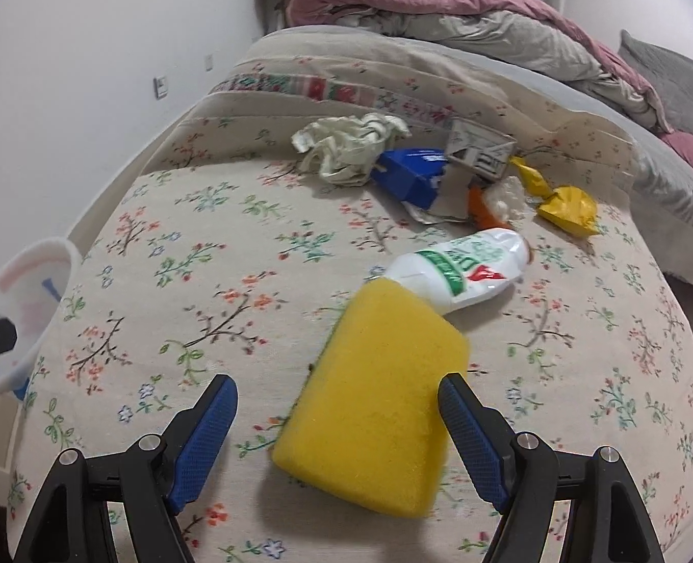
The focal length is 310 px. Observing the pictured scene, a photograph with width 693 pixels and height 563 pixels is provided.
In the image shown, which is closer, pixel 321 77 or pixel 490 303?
pixel 490 303

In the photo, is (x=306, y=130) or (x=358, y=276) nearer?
(x=358, y=276)

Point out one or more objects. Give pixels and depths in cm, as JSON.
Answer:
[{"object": "grey box", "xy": [482, 149], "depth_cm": 19.9}, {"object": "blue carton", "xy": [408, 175], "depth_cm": 22.4}, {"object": "white tube", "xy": [464, 269], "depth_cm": 17.3}, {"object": "yellow wrapper", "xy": [566, 208], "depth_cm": 25.0}, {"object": "floral bedspread", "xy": [194, 269], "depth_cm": 19.5}, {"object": "yellow sponge", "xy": [378, 412], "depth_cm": 10.8}]

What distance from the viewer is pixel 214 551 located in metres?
0.090

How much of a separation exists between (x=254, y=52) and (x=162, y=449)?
1.146 ft

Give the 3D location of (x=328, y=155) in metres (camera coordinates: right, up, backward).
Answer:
(-0.014, 0.104, -0.246)

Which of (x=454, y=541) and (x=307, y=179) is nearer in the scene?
(x=454, y=541)

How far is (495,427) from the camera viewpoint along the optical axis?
0.251 ft

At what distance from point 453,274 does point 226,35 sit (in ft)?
6.519

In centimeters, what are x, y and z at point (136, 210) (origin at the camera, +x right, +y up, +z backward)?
(-19.1, 6.8, -23.7)

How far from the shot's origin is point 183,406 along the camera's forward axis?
13.5 cm

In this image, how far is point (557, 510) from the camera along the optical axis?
0.334 ft

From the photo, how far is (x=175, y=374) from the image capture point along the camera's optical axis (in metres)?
0.145

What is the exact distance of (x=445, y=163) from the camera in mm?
237

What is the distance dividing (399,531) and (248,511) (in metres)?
0.067

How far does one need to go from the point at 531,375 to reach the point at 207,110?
0.347 meters

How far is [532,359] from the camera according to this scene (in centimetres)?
16.1

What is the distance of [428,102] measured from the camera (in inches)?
10.73
